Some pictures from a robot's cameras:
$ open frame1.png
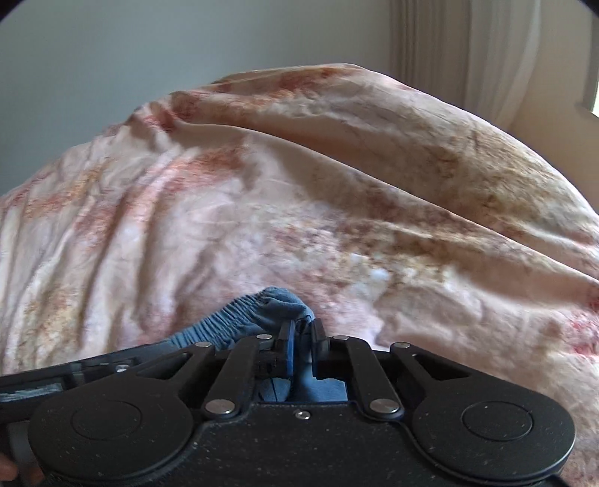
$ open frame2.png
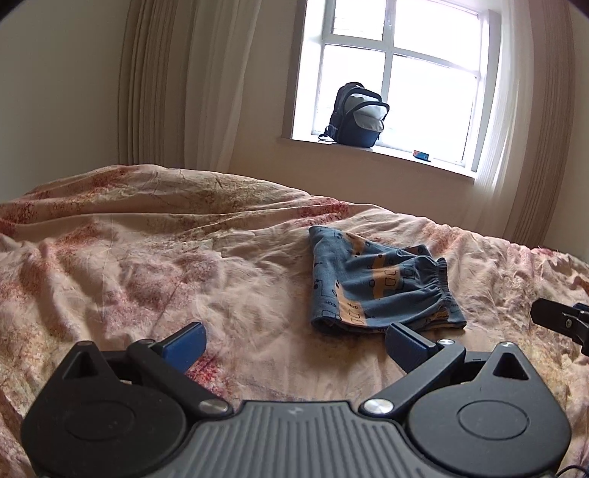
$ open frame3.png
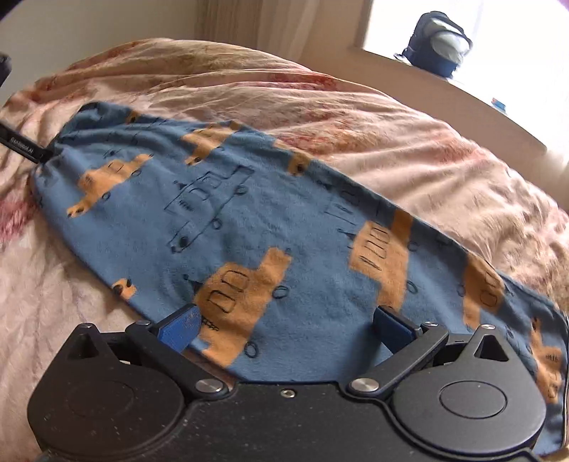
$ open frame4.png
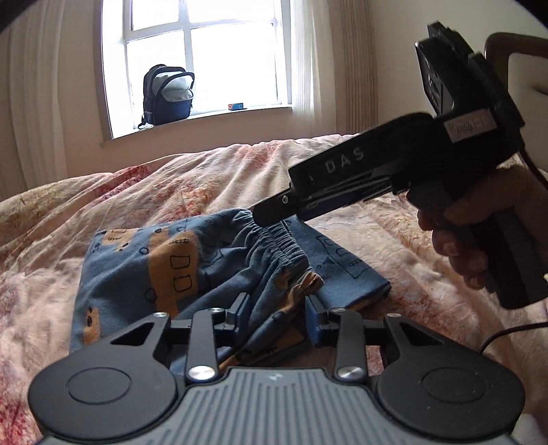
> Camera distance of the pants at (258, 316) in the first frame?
15.1 cm
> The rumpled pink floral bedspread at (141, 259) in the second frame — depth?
38.4 cm
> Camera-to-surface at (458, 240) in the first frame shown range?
19.4 cm
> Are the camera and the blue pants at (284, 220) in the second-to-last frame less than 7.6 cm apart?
nope
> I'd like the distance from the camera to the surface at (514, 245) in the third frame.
21.2 cm
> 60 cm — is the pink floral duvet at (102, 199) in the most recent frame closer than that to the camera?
yep
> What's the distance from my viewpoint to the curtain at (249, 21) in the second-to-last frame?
133.6 cm
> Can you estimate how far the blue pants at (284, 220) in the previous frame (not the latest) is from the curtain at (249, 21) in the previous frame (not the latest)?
191.3 cm
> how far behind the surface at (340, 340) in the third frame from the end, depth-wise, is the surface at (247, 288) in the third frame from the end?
7.3 cm
